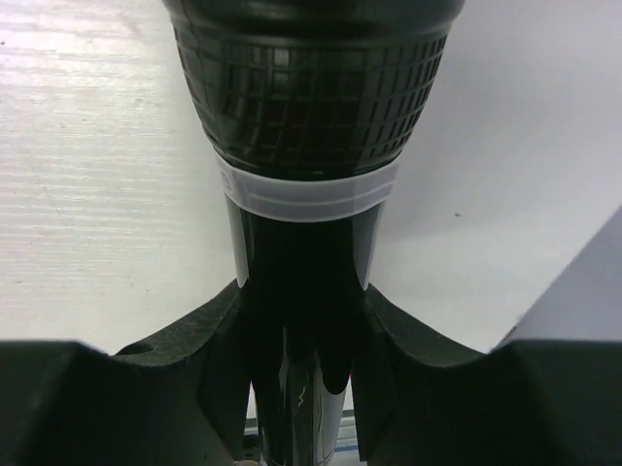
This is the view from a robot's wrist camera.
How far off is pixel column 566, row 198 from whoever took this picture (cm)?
16.2 cm.

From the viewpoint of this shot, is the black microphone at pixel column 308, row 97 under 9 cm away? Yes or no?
Yes.

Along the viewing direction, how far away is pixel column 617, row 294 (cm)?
22.4 cm.

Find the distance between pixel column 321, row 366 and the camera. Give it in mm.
108 mm.

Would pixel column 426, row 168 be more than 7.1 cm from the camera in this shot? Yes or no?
Yes.

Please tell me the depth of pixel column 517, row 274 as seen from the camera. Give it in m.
0.195 m.

